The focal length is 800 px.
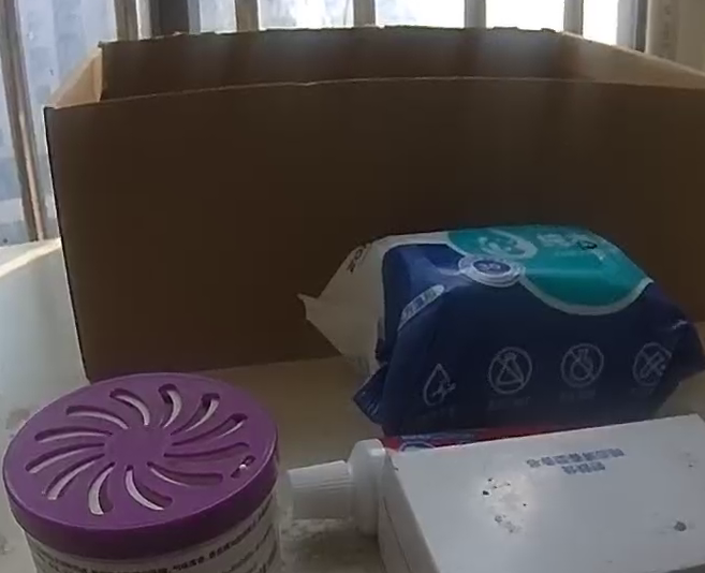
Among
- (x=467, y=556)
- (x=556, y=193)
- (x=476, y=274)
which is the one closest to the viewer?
(x=467, y=556)

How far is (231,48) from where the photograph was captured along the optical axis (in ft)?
1.52

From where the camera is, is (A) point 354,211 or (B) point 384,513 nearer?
(B) point 384,513

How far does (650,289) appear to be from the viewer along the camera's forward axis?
26.2 centimetres

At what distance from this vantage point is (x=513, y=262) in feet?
0.86

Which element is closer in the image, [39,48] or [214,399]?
[214,399]

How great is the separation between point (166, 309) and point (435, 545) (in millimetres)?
172

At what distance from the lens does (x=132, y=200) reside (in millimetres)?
287

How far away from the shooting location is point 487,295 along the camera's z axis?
249mm

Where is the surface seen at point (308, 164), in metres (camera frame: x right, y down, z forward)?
(-0.016, -0.045, 0.296)

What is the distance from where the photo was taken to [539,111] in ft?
1.00

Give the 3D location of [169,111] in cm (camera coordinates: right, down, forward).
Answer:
(-6.3, -6.2, 27.5)

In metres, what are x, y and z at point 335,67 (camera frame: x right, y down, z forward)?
(-0.010, -0.135, 0.485)

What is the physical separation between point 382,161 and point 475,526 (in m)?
0.16

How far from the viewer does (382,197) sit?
1.015ft

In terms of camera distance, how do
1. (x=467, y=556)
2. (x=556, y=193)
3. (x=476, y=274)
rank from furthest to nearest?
(x=556, y=193)
(x=476, y=274)
(x=467, y=556)

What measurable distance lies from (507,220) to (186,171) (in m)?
0.13

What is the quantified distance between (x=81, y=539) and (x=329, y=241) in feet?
0.57

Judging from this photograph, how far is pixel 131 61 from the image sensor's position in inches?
17.75

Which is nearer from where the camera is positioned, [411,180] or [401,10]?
[411,180]

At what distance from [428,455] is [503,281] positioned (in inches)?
2.74

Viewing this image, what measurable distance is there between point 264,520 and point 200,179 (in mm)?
146

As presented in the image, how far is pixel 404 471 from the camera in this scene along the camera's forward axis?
0.647 feet
